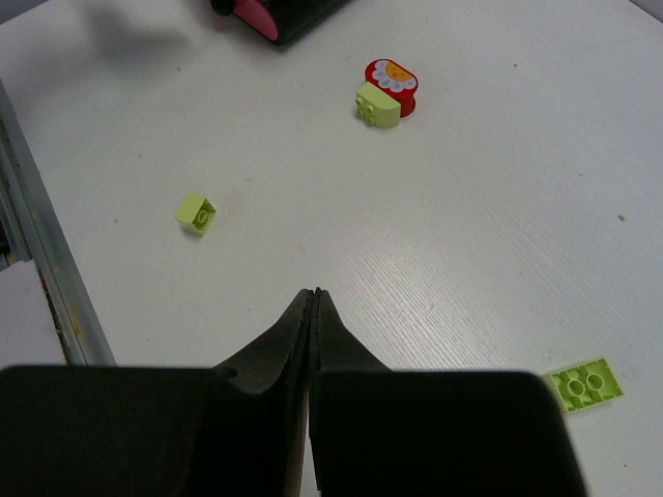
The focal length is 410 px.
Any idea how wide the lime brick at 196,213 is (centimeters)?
about 3.6 cm

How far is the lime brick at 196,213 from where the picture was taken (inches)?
about 15.8 in

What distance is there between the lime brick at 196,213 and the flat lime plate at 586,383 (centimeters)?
about 37.5 cm

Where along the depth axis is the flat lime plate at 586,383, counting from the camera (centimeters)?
about 31.8 cm

